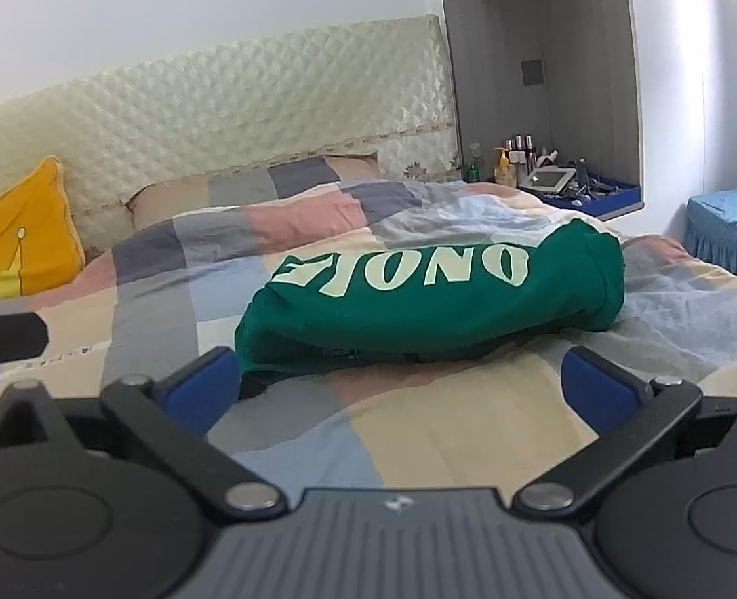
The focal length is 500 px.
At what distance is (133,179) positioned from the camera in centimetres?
130.2

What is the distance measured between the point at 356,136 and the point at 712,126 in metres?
1.31

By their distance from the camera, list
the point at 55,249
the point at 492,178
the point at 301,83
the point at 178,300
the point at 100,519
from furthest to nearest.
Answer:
the point at 492,178 > the point at 301,83 > the point at 55,249 > the point at 178,300 > the point at 100,519

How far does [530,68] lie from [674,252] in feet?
3.97

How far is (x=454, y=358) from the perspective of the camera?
624mm

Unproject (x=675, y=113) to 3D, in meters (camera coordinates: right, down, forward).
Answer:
(1.019, -0.592, 1.350)

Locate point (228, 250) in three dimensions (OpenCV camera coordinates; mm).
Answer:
(-312, -104, 1085)

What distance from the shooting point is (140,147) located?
1285 mm

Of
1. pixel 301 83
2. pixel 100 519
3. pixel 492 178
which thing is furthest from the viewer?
pixel 492 178

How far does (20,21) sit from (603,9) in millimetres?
1842

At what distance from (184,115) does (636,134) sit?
54.21 inches

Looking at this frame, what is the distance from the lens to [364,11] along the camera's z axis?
1.42 meters

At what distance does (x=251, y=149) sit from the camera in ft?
4.54

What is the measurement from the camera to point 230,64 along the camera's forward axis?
4.242 feet

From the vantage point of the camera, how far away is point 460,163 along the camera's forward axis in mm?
1634

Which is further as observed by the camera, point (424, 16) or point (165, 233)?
point (424, 16)

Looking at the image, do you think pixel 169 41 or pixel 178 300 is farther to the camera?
pixel 169 41

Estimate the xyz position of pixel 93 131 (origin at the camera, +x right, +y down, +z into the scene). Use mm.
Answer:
(-800, -453, 1226)

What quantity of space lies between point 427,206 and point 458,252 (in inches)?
22.18

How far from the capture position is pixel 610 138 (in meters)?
1.46

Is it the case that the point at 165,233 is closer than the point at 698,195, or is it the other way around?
the point at 165,233

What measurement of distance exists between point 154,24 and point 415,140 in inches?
35.77

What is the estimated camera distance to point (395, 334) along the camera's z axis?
0.60 meters
